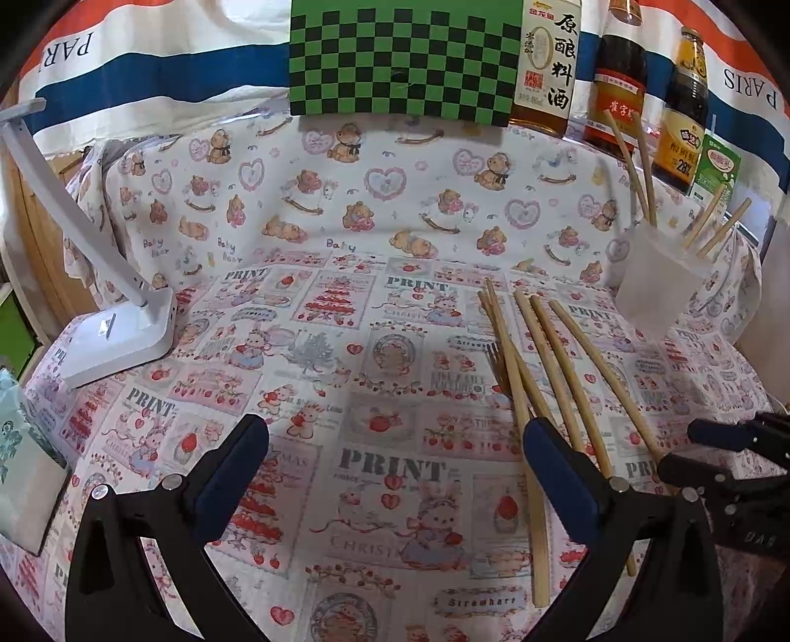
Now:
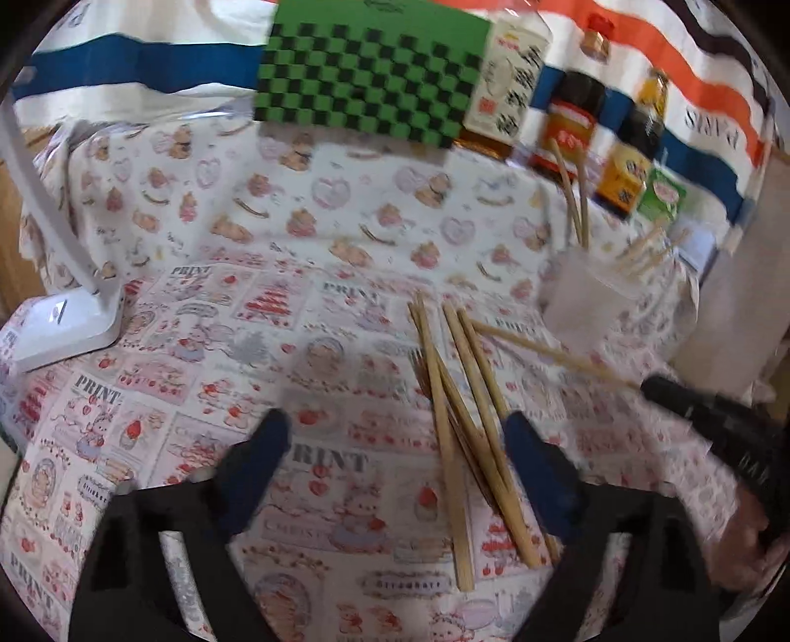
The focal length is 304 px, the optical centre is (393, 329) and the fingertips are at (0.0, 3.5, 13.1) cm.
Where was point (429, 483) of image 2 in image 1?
[509, 490]
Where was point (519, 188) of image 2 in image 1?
[580, 164]
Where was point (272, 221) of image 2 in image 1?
[326, 217]
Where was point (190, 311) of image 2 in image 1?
[247, 316]
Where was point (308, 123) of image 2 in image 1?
[351, 112]
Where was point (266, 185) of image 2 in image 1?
[316, 180]
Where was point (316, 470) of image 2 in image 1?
[388, 482]
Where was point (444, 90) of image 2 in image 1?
[489, 64]
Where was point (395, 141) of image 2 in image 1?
[446, 123]
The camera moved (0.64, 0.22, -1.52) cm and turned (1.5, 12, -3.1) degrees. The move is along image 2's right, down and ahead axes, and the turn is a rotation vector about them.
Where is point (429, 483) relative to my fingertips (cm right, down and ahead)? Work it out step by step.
In image 1: (509, 490)
Lens distortion: too large to triangulate
Estimated depth ~ 15.3 cm
Right of the camera ~ 2.0 cm
Down from the camera ~ 8.5 cm
From the fingertips = (right, down, depth) - fingertips = (2.0, 8.5, 15.3) - (0.0, 3.5, 13.1) = (2.0, 5.0, 2.2) cm
Between the fingers? no
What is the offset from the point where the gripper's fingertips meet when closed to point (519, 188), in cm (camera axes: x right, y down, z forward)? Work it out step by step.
In image 1: (580, 164)
Lens distortion: too large to triangulate
Estimated depth ~ 26.2 cm
Right of the camera ~ 12.6 cm
Down from the camera ~ -14.1 cm
From the fingertips = (right, down, depth) - fingertips = (12.6, -14.1, 26.2) - (0.0, 3.5, 13.1) = (12.6, -17.6, 13.1) cm
Between the fingers? no
